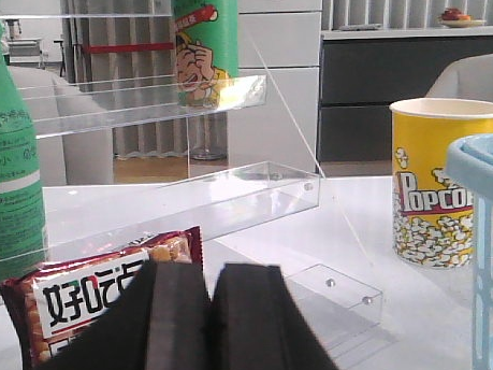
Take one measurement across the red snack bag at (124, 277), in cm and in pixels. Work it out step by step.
Physical span ≈ 13.8 cm
Endpoints: (14, 326), (200, 245)
Apparent span = √((200 - 14)² + (326 - 245)²) = 203 px
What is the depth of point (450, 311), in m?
0.51
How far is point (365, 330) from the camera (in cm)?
48.5
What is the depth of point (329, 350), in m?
0.46
